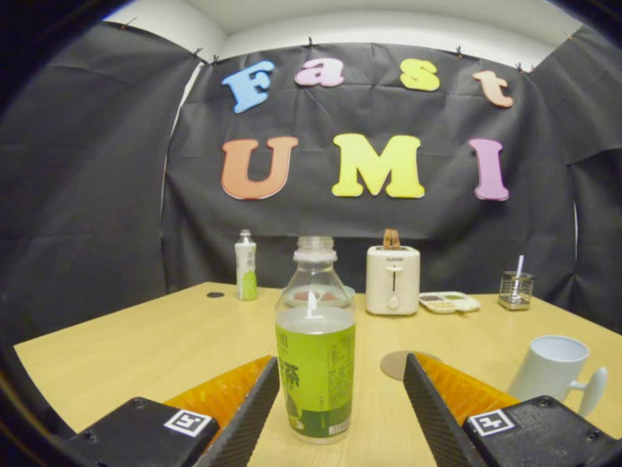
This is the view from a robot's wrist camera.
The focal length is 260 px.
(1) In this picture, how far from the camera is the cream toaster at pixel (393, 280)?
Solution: ~0.530 m.
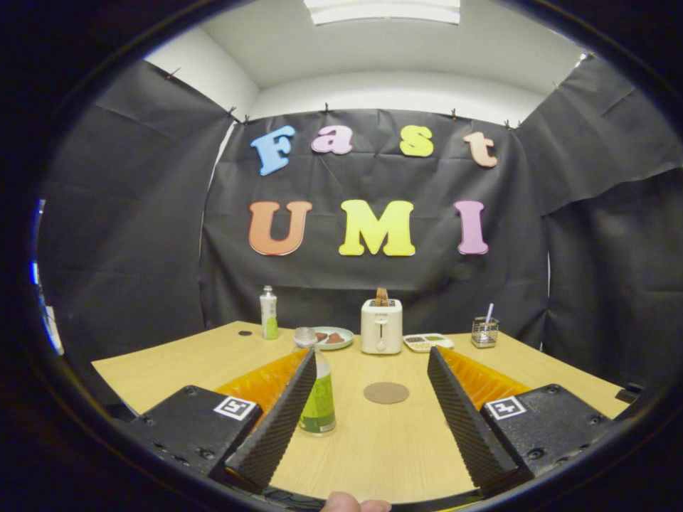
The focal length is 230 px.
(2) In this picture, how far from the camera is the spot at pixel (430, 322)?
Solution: ~0.887 m.
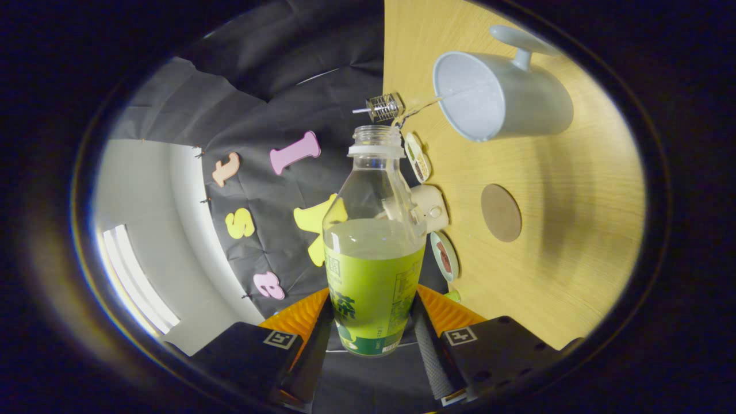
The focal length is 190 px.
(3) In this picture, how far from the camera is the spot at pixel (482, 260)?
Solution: ~0.422 m.
